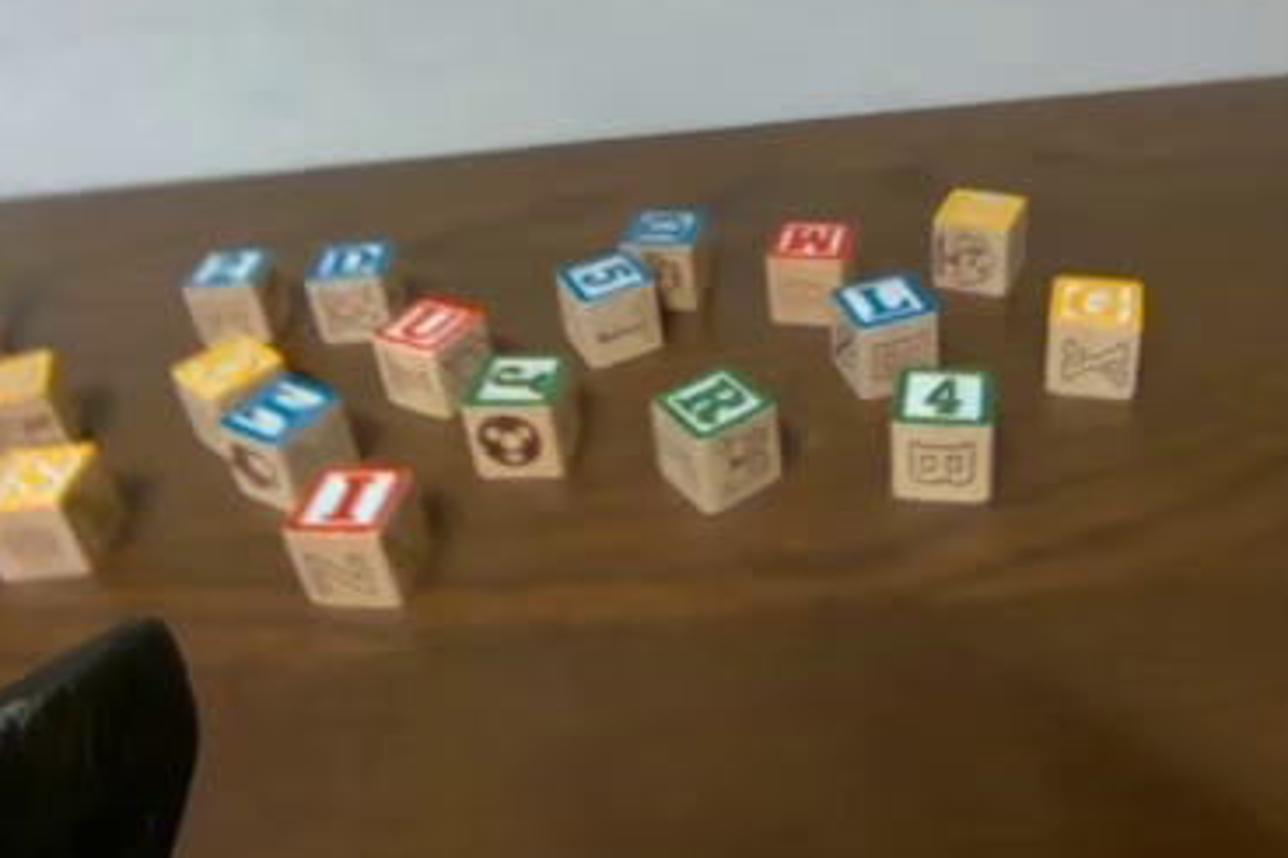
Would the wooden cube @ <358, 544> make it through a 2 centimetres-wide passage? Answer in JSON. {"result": false}
